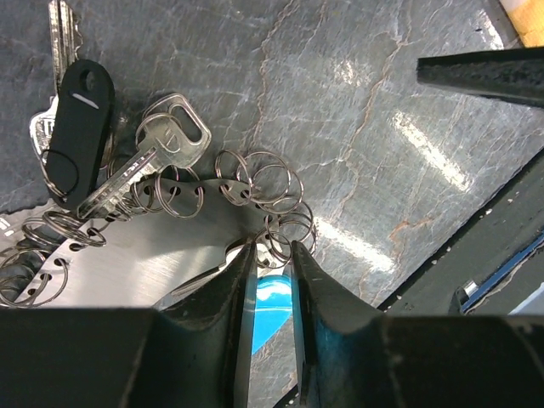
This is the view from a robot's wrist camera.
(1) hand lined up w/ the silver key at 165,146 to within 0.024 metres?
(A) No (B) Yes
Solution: A
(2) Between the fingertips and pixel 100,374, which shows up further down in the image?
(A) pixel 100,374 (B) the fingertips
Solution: A
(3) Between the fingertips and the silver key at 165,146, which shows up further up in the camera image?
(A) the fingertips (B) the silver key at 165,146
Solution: B
